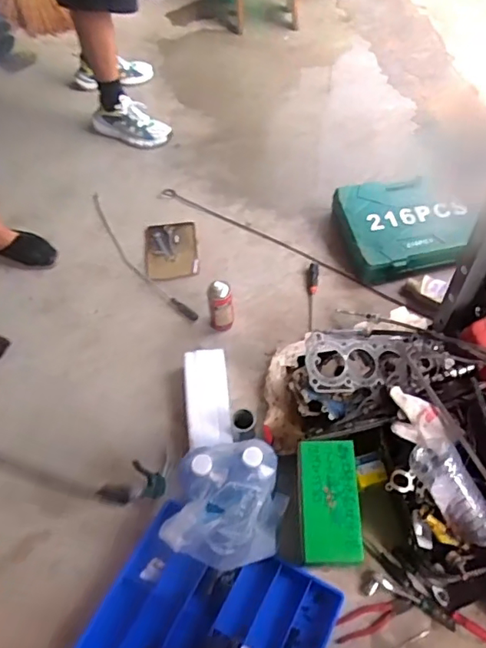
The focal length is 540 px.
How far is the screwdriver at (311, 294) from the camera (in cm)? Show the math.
Edges: (312, 261), (312, 331)
Actual span across the view ≈ 20.5 cm
Apparent span = 331 − 261 = 70 px
Distance = focal length × actual span / apparent span = 540 × 20.5 / 70 = 158.1 cm
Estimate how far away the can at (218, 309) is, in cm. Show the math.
Edges: (217, 280), (223, 331)
Actual span across the view ≈ 13.5 cm
Apparent span = √((223 − 217)² + (331 − 280)²) = 51 px
Distance = focal length × actual span / apparent span = 540 × 13.5 / 51 = 142.9 cm
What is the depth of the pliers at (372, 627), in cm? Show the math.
Edges: (338, 626), (407, 605)
Actual span across the view ≈ 15.3 cm
Apparent span = √((407 − 338)² + (626 − 605)²) = 72 px
Distance = focal length × actual span / apparent span = 540 × 15.3 / 72 = 114.8 cm
